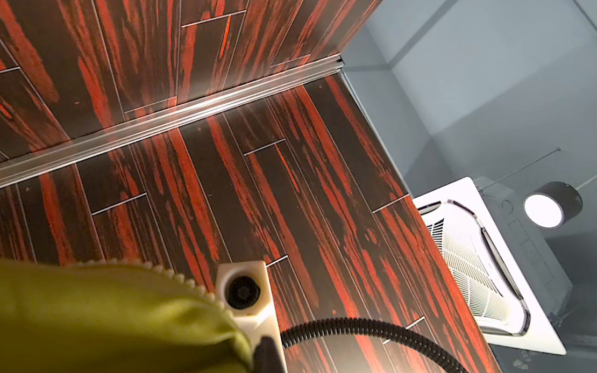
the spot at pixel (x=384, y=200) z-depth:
90.1 cm
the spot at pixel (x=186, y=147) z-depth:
77.2 cm
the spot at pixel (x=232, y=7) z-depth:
52.8 cm
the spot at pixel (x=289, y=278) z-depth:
77.6 cm
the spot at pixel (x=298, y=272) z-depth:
78.6 cm
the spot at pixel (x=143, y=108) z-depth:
69.3 cm
